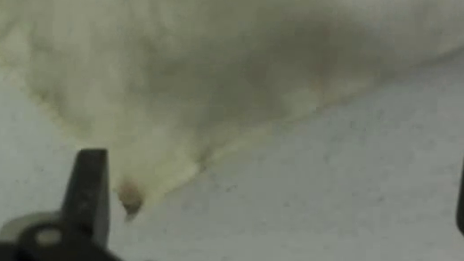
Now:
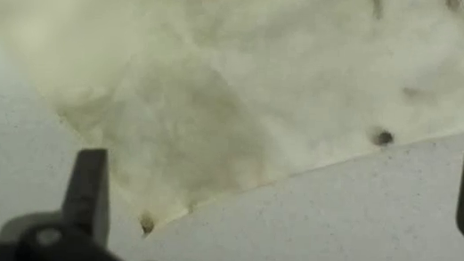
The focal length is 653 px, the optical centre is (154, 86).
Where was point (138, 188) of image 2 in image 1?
[107, 138]
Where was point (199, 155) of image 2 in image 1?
[208, 62]
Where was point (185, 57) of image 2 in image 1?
out of view
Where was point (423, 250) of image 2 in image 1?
out of view
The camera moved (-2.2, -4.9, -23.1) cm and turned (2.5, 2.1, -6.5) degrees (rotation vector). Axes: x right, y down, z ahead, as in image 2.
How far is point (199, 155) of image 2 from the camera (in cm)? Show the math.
In image 1: (208, 62)
Lens distortion: small
With the camera's turn undone = (208, 62) rotated by (-2.5, -2.1, 6.5) degrees = (185, 95)
Parallax in y = 95 - 155 = -60 px
Pixels from centre = 95 - 86 = 9 px
Depth = (focal length * move down - pixels from centre * move ahead) / parallax = (653 * (-4.9) - 9 * (-23.1)) / (-60) = (-3199.7 - (-207.9)) / (-60) = -2991.8 / (-60) = 49.9 cm
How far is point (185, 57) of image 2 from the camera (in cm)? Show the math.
In image 1: out of view, so can't triangulate
Estimated depth ≈ 45.0 cm
